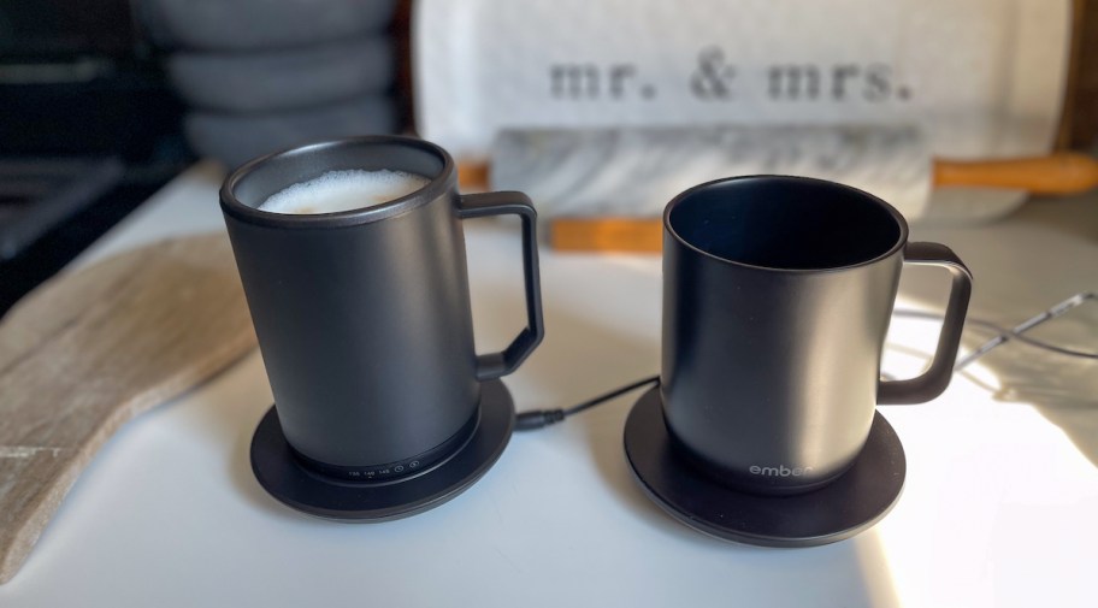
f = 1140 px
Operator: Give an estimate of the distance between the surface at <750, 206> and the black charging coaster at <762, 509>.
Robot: 116 mm
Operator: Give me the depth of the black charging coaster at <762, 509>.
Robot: 411 mm
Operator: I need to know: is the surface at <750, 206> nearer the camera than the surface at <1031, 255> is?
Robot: Yes
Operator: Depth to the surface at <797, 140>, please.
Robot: 615 mm
